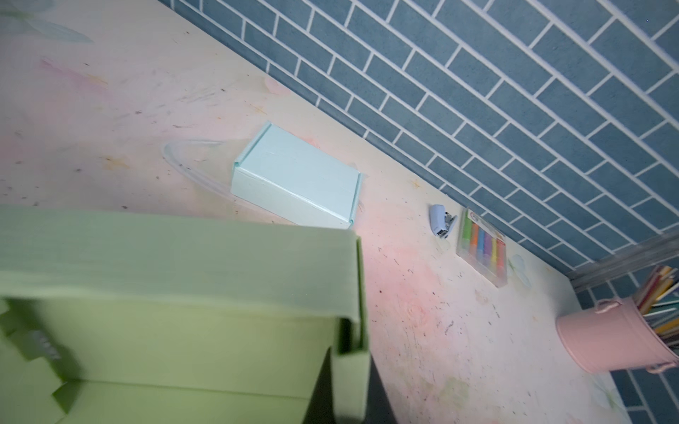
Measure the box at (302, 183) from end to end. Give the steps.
Real span ≈ 15.4 cm
Edges: (241, 153), (356, 210)
Span in the image = sqrt((356 - 241)^2 + (210 - 153)^2) = 128 px
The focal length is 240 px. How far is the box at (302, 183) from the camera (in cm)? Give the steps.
Depth = focal length * real span / span in the image = 240 * 15.4 / 128 = 28.9 cm
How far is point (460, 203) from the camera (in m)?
0.601
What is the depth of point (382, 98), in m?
0.498
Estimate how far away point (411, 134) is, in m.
0.527
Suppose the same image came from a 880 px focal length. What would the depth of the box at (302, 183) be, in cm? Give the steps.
Depth = focal length * real span / span in the image = 880 * 15.4 / 128 = 105.9 cm
